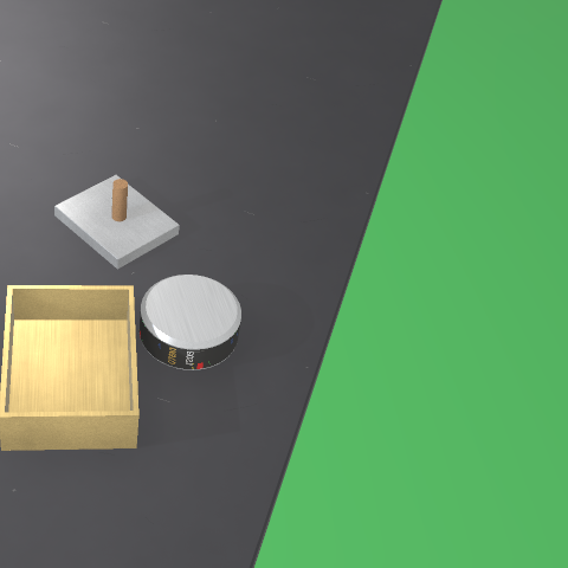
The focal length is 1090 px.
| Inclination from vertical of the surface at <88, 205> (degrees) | 90 deg |
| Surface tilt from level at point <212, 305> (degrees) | 0 deg |
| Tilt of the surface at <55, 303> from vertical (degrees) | 0 deg |
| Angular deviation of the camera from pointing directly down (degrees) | 45 deg |
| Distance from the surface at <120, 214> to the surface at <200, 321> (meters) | 0.158 m |
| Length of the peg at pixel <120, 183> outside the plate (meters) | 0.040 m |
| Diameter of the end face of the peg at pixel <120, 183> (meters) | 0.014 m |
